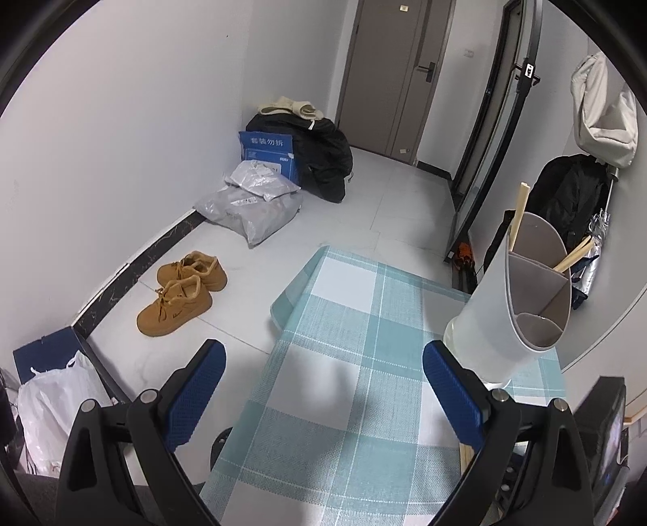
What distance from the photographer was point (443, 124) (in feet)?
5.870

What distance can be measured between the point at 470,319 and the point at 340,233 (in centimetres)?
95.2

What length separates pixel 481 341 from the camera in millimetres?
200

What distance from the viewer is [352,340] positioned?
0.260 meters

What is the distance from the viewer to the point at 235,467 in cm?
14.6

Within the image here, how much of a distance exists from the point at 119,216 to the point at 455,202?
206.3 cm

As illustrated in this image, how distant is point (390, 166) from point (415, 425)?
2.183 metres

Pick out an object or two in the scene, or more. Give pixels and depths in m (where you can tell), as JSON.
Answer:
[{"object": "blue box", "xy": [269, 152], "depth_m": 1.086}, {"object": "white plastic bag", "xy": [49, 409]}, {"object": "holder", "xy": [506, 320], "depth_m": 0.169}]

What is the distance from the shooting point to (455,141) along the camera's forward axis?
72.83 inches

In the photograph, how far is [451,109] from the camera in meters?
1.658

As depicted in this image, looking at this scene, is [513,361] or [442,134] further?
[442,134]

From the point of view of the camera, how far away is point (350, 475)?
0.159 m

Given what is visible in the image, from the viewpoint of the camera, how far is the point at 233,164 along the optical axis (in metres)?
1.118

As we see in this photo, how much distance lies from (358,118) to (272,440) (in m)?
2.552

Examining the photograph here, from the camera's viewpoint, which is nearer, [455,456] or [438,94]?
[455,456]

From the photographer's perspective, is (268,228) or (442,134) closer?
(268,228)

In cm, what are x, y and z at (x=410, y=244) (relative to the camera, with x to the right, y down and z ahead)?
(42.9, -15.7, 117.4)

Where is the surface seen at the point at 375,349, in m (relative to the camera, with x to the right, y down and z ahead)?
(0.056, 0.079, 0.256)
